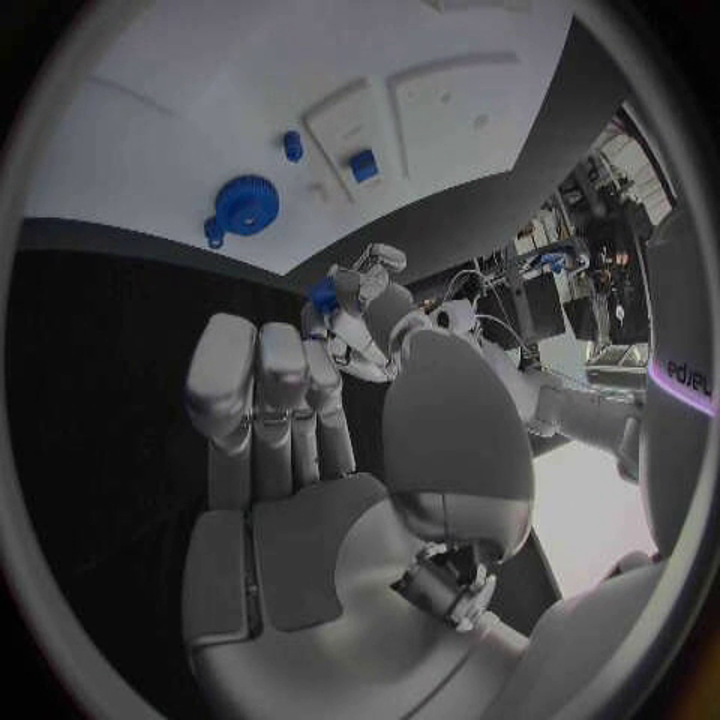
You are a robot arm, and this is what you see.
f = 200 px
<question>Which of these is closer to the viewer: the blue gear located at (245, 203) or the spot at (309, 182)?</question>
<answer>The blue gear located at (245, 203)</answer>
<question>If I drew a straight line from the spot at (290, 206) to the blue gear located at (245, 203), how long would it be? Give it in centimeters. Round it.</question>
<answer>6 centimeters</answer>
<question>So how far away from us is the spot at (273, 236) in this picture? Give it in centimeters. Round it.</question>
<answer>23 centimeters</answer>
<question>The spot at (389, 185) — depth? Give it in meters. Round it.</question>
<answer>0.20 meters</answer>
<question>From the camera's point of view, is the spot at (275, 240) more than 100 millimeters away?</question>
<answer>Yes</answer>
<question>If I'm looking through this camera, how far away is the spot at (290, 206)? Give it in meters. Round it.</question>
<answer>0.19 meters</answer>
